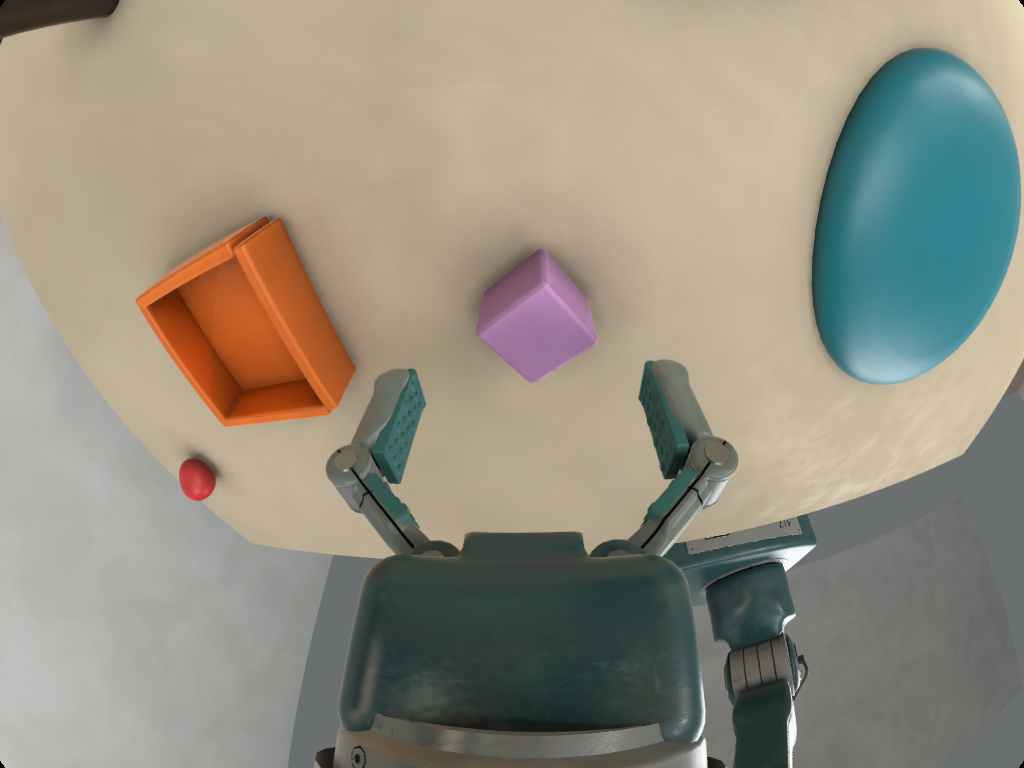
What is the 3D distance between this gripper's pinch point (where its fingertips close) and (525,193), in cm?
8.1

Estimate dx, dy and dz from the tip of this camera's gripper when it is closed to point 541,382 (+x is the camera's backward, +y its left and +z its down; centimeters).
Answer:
(-9.4, -1.1, 0.0)

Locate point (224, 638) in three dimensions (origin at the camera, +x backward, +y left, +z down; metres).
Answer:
(-1.003, 1.174, 1.039)

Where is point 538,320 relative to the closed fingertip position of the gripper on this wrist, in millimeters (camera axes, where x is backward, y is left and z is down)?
(-25, -4, -23)

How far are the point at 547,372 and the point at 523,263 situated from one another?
4.9 cm

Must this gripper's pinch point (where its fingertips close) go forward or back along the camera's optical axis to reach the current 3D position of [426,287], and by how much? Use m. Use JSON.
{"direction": "forward", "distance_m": 0.056}

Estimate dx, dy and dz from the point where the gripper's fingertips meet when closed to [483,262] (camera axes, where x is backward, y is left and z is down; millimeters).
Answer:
(-47, 19, -54)

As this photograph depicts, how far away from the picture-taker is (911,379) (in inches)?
7.01

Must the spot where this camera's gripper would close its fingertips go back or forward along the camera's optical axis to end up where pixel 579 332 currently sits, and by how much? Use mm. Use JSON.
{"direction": "forward", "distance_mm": 28}

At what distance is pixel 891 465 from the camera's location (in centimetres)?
27.6

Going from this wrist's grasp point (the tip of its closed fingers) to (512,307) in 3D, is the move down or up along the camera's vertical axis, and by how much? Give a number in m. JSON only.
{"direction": "up", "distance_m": 0.028}

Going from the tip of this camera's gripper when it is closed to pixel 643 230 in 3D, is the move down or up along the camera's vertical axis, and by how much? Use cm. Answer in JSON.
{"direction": "up", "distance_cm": 6.6}

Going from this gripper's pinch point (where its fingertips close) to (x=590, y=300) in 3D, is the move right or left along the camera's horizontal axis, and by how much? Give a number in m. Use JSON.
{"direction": "right", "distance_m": 0.032}

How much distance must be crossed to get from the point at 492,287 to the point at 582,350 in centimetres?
5.1

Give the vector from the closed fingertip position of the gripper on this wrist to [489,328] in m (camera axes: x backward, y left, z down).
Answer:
(-0.028, 0.015, -0.021)

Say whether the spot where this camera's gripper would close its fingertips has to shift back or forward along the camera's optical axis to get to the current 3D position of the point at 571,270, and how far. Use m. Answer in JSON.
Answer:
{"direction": "forward", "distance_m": 0.048}

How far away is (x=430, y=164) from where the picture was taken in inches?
5.38

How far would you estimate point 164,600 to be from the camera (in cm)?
80.5

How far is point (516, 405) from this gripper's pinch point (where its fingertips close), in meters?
0.108

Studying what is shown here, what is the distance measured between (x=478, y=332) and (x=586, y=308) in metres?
0.050
